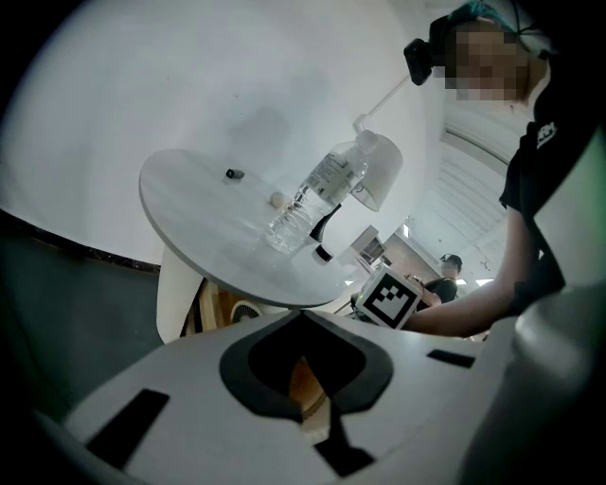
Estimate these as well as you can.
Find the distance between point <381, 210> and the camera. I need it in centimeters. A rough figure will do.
Point <381, 210> sits about 139 cm away.
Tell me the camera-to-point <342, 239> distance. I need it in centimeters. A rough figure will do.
That's 135 cm.
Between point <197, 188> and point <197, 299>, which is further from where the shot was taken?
The farther one is point <197, 299>.
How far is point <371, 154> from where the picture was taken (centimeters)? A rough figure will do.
About 32 cm from the camera.
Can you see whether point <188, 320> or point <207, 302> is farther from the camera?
The more distant is point <188, 320>.
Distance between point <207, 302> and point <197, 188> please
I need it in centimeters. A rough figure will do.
My estimate is 20 cm.
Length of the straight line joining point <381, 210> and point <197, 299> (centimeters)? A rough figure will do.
Just about 162 cm.
